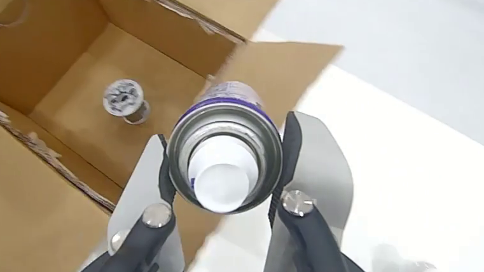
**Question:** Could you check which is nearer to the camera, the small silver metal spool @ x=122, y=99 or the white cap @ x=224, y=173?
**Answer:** white cap

